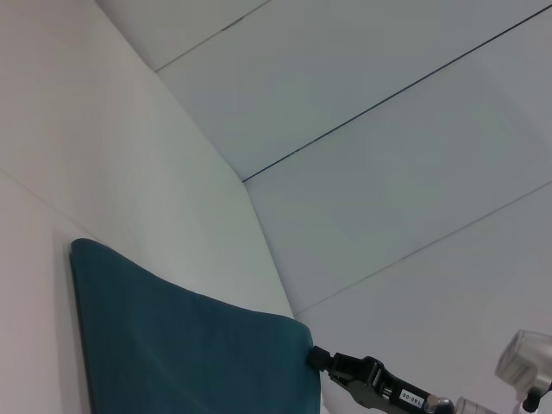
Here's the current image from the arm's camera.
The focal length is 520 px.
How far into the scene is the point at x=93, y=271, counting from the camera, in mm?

That's 428 mm.

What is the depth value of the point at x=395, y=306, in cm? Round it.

About 102 cm.

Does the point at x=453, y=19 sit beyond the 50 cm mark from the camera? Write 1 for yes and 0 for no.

1

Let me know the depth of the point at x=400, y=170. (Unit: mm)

Its depth is about 1160 mm.

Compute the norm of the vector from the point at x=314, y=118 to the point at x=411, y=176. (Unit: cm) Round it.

About 26 cm, straight-line.

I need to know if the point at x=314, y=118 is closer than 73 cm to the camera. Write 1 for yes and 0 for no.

0

